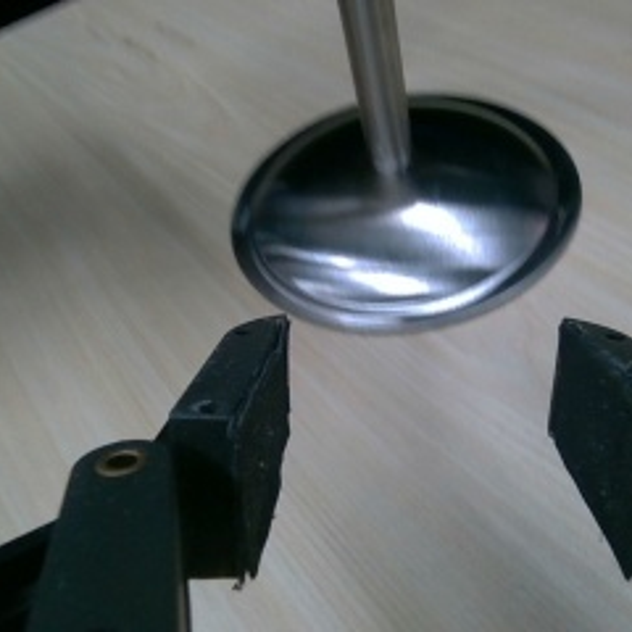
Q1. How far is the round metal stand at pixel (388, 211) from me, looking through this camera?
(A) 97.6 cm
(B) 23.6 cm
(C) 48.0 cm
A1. B

